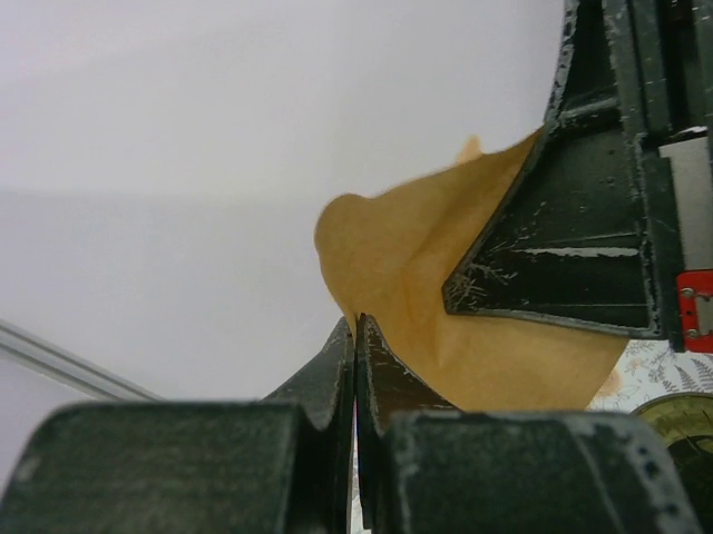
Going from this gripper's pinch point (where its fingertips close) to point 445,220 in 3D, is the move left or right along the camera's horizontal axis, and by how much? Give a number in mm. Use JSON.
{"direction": "right", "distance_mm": 32}

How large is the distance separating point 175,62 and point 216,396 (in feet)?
1.70

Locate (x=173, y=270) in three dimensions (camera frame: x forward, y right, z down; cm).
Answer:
(62.9, -27.5, 0.4)

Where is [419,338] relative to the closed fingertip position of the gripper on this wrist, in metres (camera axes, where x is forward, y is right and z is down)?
(0.017, 0.023, 0.007)

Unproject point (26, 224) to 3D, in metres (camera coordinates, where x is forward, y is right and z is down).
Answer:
(0.559, -0.437, -0.057)

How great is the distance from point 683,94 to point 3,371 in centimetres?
76.5

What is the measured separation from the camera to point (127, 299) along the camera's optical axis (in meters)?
0.63

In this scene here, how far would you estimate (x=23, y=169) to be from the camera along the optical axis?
53.2 cm

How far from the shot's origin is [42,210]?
21.91 inches

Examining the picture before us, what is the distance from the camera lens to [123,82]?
514 mm

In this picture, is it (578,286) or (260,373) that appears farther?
(260,373)

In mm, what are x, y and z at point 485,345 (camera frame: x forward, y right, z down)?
(165, 46, 29)

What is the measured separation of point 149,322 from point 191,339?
67 millimetres

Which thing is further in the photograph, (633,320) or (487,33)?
(487,33)

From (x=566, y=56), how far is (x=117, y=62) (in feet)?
1.81

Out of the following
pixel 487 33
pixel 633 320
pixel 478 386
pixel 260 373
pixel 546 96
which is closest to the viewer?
pixel 633 320

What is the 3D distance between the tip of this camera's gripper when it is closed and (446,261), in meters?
0.04

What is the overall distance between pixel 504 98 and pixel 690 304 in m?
0.59

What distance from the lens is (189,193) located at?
23.12 inches

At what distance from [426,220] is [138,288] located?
0.59 meters

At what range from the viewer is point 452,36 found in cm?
56.9

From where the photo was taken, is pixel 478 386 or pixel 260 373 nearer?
pixel 478 386

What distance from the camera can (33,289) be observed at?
59.8 centimetres

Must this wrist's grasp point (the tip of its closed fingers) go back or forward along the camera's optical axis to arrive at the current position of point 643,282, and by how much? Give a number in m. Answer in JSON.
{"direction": "back", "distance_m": 0.034}

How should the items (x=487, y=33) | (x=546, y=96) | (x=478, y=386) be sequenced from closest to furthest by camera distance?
(x=478, y=386) → (x=487, y=33) → (x=546, y=96)

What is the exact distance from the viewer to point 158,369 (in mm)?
695

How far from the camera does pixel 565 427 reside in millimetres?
32
